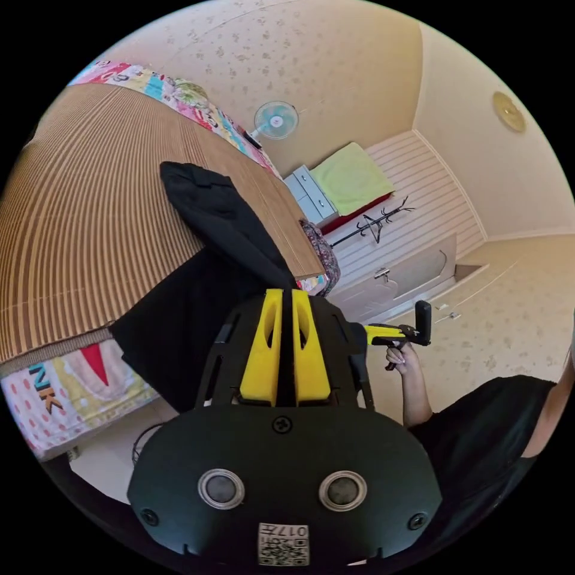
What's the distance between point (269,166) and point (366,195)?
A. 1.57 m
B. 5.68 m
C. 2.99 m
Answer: A. 1.57 m
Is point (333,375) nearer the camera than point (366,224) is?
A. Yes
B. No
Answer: A. Yes
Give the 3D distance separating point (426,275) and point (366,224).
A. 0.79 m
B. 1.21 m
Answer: B. 1.21 m
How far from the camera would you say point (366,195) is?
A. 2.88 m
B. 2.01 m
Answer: B. 2.01 m
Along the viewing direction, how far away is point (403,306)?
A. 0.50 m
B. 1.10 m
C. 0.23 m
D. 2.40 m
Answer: D. 2.40 m
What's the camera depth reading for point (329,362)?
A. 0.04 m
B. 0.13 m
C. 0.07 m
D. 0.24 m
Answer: C. 0.07 m
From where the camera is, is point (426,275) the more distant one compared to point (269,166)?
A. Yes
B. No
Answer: A. Yes
